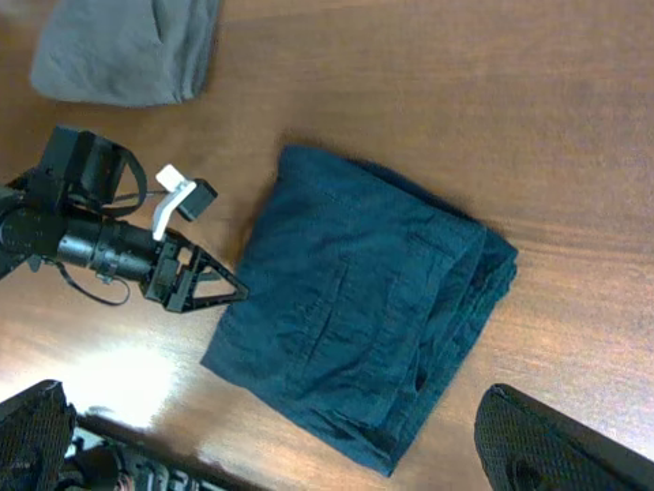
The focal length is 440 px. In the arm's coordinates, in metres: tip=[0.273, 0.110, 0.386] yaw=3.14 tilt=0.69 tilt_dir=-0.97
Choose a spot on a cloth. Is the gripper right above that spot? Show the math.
Cloth: pixel (375, 272)
Spot straight below the gripper: (437, 322)
Error right in the image ≈ -0.057 m
Error up in the image ≈ 0.051 m
Image right, in the arm's axes = (cos(yaw), sin(yaw)) = (cos(3.14), sin(3.14)) = (-1.000, 0.002)
Image up, in the arm's axes = (-sin(yaw), cos(yaw)) = (-0.002, -1.000)
Move = error right × image right + error up × image up = -0.057 × (-1.000, 0.002) + 0.051 × (-0.002, -1.000) = (0.057, -0.051) m
Goal = tip + move = (0.273, 0.110) + (0.057, -0.051) = (0.330, 0.059) m
Length of the move = √(0.057² + (-0.051)²) = 0.076 m
Lined up (within 0.02 m)? 0.076 ≥ 0.02, so no
